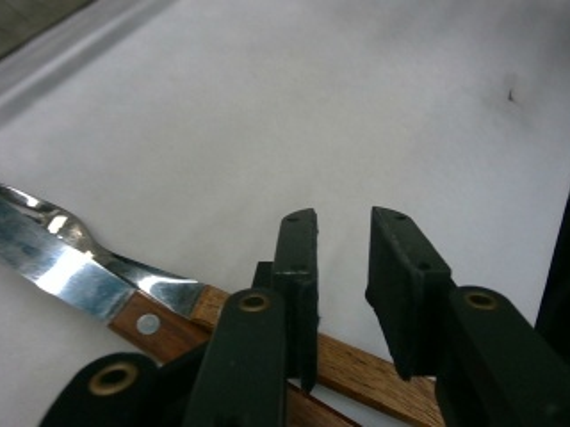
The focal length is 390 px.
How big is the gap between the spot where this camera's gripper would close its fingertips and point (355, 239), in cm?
4.6

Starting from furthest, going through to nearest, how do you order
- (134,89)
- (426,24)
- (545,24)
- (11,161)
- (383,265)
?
(545,24) → (426,24) → (134,89) → (11,161) → (383,265)

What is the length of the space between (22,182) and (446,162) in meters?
0.177

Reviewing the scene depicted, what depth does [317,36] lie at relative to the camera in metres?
0.205

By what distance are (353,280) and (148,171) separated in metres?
0.091

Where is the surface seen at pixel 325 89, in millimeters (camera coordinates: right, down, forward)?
(20, -61, 189)

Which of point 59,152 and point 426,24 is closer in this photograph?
point 59,152

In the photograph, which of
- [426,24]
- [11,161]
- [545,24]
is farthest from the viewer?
[545,24]

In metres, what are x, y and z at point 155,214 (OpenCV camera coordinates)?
(-0.048, 0.000, 0.149)

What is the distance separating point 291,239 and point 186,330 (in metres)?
0.048

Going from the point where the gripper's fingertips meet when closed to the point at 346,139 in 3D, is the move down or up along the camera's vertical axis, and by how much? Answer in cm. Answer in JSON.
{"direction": "up", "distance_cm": 4.2}

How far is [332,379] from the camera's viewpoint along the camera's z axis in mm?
121

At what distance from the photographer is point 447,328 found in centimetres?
6.9

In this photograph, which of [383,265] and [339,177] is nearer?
[383,265]

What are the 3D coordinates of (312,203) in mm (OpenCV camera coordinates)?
(12, -4, 161)

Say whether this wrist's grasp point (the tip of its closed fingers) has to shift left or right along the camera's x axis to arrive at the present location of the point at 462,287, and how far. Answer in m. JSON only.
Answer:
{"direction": "right", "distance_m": 0.017}

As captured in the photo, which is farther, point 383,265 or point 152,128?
point 152,128

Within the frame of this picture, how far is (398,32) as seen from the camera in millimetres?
217

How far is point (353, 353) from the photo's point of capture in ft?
0.413

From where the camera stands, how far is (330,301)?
14.4 cm

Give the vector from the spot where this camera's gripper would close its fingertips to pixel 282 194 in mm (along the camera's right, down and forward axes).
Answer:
(-18, -15, 48)

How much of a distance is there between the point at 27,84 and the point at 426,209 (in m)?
0.176

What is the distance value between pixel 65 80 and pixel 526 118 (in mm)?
228

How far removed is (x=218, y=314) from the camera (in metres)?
0.124

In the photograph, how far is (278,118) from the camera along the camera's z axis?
177mm

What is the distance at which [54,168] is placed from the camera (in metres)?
0.152

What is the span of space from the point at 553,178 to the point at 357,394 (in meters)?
0.151
